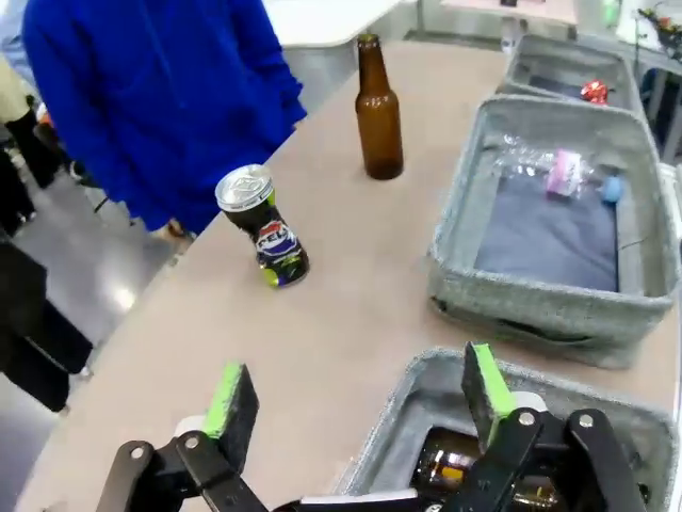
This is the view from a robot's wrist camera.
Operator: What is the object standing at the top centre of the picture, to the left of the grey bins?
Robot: It is a brown glass bottle.
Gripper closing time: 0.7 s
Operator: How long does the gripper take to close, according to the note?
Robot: 0.7 seconds
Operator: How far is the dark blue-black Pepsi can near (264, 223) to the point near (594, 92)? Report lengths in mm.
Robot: 577 millimetres
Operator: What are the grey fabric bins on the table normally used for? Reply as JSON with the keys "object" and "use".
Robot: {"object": "grey fabric bin", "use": "storing and sorting items"}
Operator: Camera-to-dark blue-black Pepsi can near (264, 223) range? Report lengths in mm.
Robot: 357 millimetres
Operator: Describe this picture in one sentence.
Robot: Two black gripper fingers with green tips reach over a pale table that holds a crumpled drink can, a brown bottle and several grey fabric bins, with a person in blue standing beside it.
